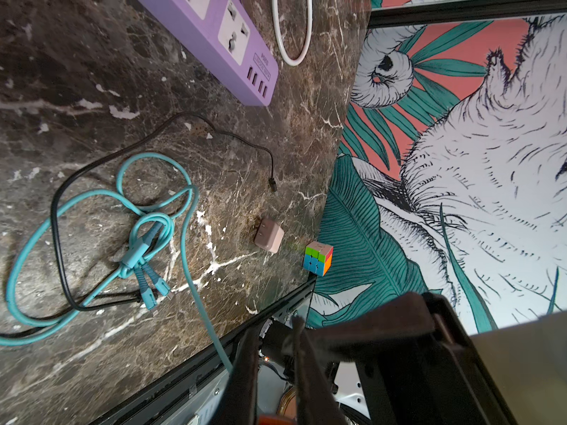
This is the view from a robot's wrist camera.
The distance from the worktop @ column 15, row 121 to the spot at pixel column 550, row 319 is twenty-six centimetres.
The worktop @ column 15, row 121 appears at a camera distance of twelve centimetres.
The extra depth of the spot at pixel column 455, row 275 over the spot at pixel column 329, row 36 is sixteen centimetres.
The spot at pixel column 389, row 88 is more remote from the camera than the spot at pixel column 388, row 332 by fifty-five centimetres.
